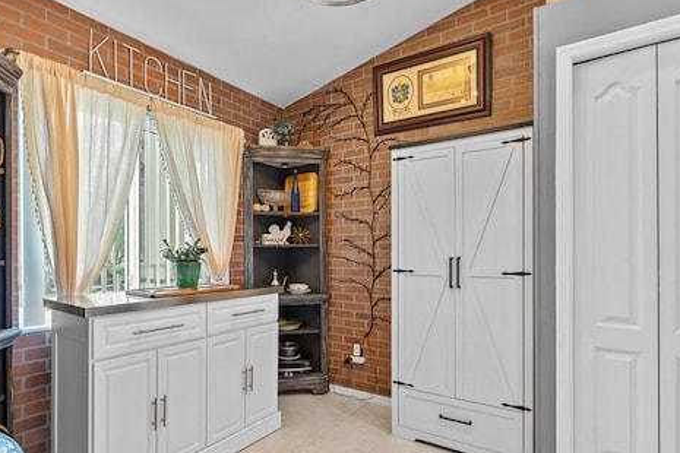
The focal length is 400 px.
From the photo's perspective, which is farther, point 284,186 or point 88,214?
point 284,186

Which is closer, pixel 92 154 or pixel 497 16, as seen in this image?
pixel 92 154

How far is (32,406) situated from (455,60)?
11.6 feet

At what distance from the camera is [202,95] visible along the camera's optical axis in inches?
122

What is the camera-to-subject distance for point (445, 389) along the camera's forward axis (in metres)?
2.57

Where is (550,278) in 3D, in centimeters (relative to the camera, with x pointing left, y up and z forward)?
(-110, -28, 220)

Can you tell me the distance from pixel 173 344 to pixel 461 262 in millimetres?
1782

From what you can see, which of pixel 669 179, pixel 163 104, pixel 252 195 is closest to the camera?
pixel 669 179

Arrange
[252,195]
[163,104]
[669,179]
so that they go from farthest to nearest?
[252,195]
[163,104]
[669,179]

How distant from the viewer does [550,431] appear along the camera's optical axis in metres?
2.14

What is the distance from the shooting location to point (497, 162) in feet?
8.12

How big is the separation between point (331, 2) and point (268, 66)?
4.47 ft

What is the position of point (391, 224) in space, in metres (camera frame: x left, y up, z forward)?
(-0.37, 0.01, 3.08)

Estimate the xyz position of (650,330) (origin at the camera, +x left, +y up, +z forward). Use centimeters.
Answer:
(-146, -50, 199)

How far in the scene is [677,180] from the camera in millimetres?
1983

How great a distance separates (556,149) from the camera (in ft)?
7.20

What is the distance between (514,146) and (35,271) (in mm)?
2773

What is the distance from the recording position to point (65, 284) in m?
2.07

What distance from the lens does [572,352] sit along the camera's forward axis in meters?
2.11

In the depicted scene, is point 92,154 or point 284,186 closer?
point 92,154

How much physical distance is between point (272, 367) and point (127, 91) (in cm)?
210

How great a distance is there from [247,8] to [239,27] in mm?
191

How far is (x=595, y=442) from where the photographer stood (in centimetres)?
207
